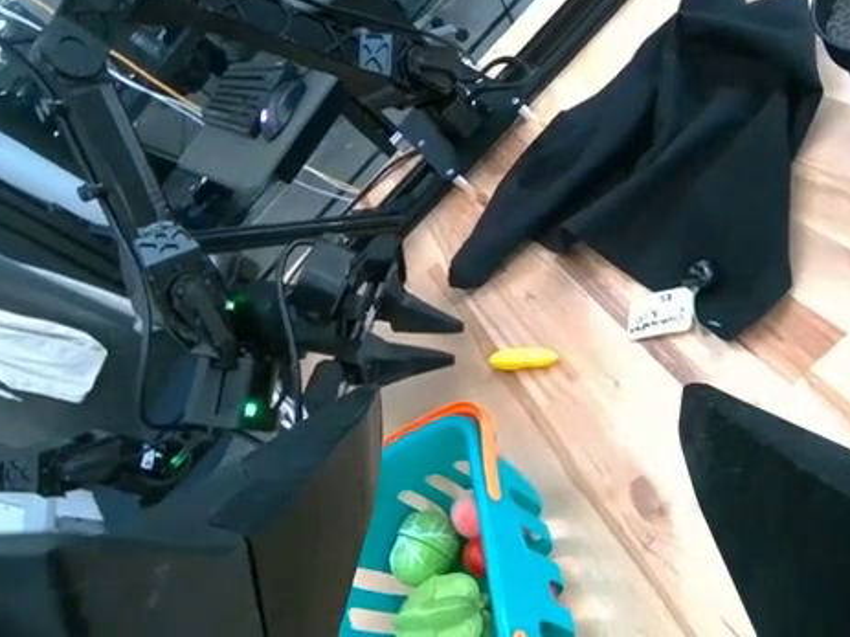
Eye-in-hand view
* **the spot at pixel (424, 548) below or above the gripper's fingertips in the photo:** below
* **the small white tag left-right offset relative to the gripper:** right: 120 millimeters
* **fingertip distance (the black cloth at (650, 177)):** 387 millimeters
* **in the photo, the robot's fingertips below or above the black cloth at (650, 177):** below
